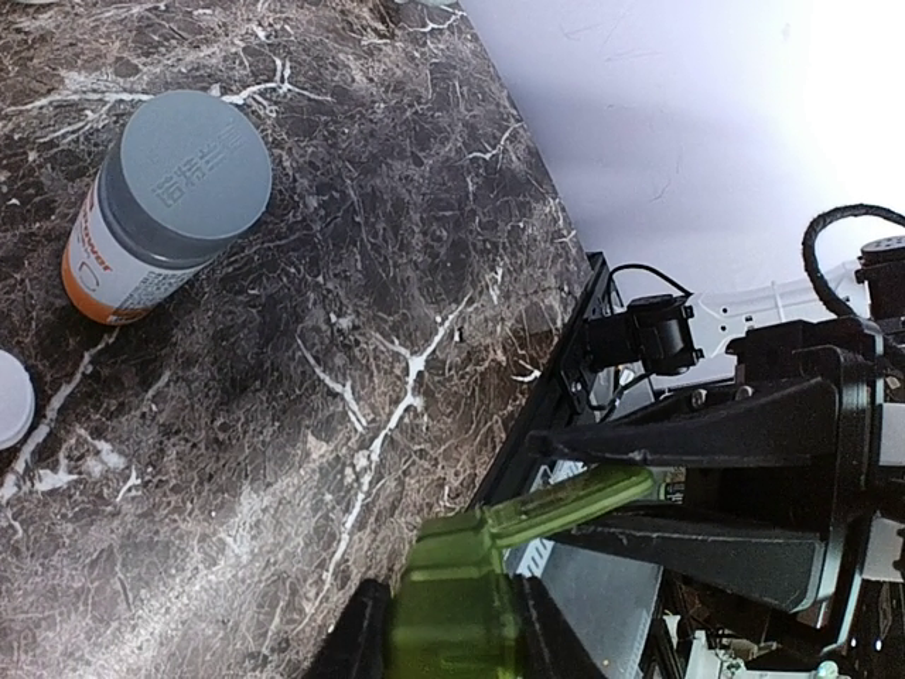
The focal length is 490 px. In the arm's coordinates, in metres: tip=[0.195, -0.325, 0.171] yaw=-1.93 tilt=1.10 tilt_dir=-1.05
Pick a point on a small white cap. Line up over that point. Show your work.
Small white cap: at (17, 392)
Spot straight below the gripper: (452, 598)
Offset right in the picture ≈ -0.082 m
Offset up in the picture ≈ 0.044 m
Picture right, in the arm's axes = (cos(yaw), sin(yaw)) = (cos(-1.93), sin(-1.93)) = (-0.352, -0.936)
Picture up, in the arm's axes = (-sin(yaw), cos(yaw)) = (0.936, -0.352)
Move = offset right × picture right + offset up × picture up = -0.082 × (-0.352, -0.936) + 0.044 × (0.936, -0.352) = (0.070, 0.061) m
New position = tip + move = (0.195, -0.325) + (0.070, 0.061) = (0.265, -0.264) m
Distance to move = √(0.070² + 0.061²) = 0.093 m
Lined up before the move (within 0.02 m)? 0.093 ≥ 0.02, so no
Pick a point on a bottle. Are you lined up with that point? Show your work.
Bottle: at (180, 187)
Spot straight below the gripper: (452, 598)
Offset right in the picture ≈ -0.054 m
Offset up in the picture ≈ 0.101 m
Picture right, in the arm's axes = (cos(yaw), sin(yaw)) = (cos(-1.93), sin(-1.93)) = (-0.352, -0.936)
Picture up, in the arm's axes = (-sin(yaw), cos(yaw)) = (0.936, -0.352)
Move = offset right × picture right + offset up × picture up = -0.054 × (-0.352, -0.936) + 0.101 × (0.936, -0.352) = (0.114, 0.015) m
New position = tip + move = (0.195, -0.325) + (0.114, 0.015) = (0.309, -0.310) m
Distance to move = √(0.114² + 0.015²) = 0.115 m
Lined up (within 0.02 m)? 0.115 ≥ 0.02, so no
